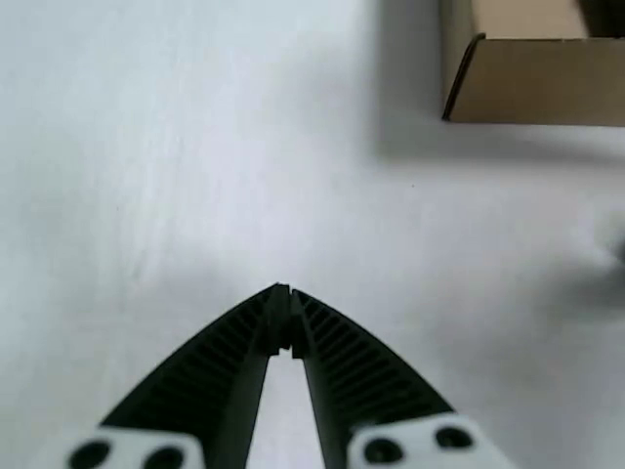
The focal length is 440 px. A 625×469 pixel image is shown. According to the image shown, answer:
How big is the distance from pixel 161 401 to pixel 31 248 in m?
0.146

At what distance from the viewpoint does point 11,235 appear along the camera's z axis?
0.640ft

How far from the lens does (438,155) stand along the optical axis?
19.5cm

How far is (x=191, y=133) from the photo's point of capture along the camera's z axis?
207 millimetres

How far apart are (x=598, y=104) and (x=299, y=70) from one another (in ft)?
0.426

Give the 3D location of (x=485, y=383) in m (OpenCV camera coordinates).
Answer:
(0.063, 0.055, 0.162)

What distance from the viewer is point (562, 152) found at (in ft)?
0.626

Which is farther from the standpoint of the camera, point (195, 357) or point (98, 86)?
point (98, 86)

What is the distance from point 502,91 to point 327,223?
0.087 meters

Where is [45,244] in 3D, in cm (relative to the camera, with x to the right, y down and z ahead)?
(-11.7, 0.5, 19.3)

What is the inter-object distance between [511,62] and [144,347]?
175mm

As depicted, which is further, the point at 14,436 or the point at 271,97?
the point at 271,97

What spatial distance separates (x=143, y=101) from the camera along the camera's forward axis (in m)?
0.215

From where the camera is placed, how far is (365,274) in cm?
17.9

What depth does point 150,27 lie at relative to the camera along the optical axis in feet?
0.757

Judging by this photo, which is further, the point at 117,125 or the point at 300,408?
the point at 117,125

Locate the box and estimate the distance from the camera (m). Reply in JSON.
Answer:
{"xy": [537, 93], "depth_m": 0.174}

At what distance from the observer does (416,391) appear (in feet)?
0.289
